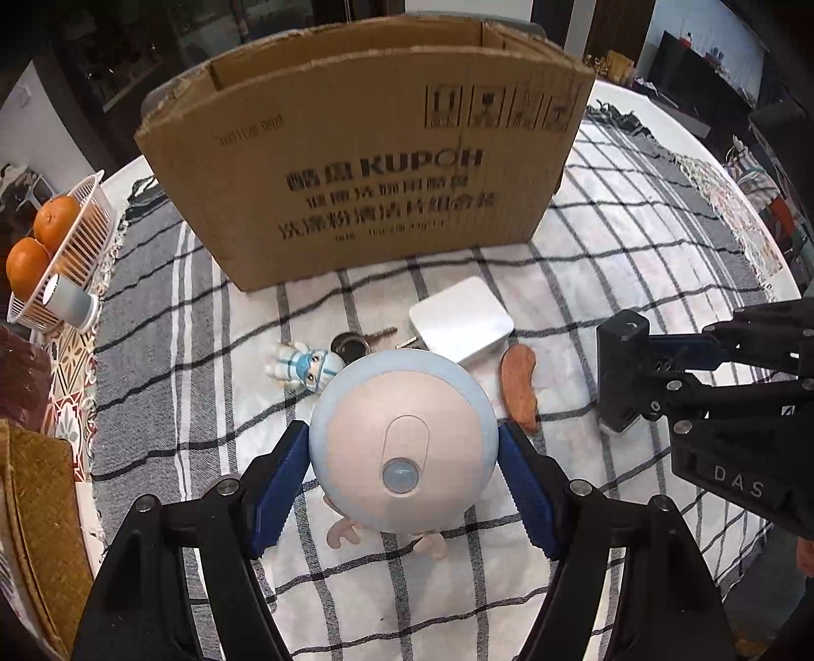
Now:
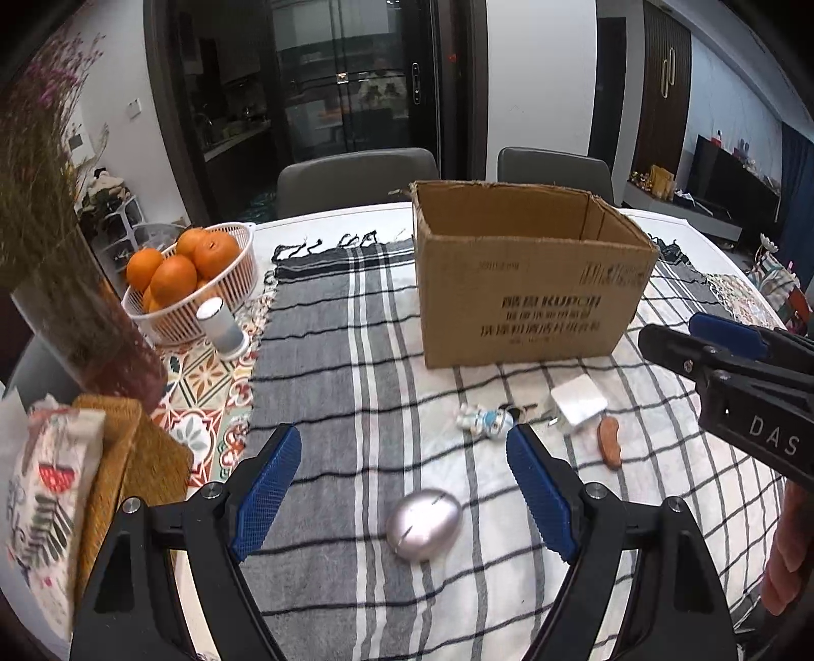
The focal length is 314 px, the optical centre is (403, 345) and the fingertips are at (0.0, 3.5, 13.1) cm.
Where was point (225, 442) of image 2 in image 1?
[87, 428]
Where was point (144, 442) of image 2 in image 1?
[21, 458]
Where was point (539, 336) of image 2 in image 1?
[385, 225]
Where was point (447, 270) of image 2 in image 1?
[175, 166]
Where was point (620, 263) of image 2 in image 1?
[508, 85]
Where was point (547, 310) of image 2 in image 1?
[379, 182]
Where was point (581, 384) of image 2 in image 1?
[465, 293]
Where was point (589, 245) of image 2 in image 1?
[423, 54]
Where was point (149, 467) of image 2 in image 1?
[32, 480]
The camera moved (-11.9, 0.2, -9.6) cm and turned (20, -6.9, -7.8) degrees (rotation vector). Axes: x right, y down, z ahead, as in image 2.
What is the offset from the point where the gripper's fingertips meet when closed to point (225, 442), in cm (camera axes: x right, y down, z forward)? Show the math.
In image 1: (87, 428)
Lens distortion: too large to triangulate
Estimated depth ≈ 28.2 cm
Right of the camera ≈ -18.9 cm
Down from the camera ≈ 10.3 cm
Offset = (right, down, depth) - fingertips = (-18.9, 10.3, 28.2) - (0.0, 3.5, 13.1) = (-18.9, 6.8, 15.1) cm
Would closing now pinch that exact spot? no
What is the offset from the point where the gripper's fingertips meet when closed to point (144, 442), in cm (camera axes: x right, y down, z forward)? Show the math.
In image 1: (21, 458)
Lens distortion: too large to triangulate
Estimated depth ≈ 19.6 cm
Right of the camera ≈ -22.9 cm
Down from the camera ≈ 8.5 cm
Offset = (right, down, depth) - fingertips = (-22.9, 8.5, 19.6) - (0.0, 3.5, 13.1) = (-22.9, 5.0, 6.5) cm
Would closing now pinch that exact spot? no
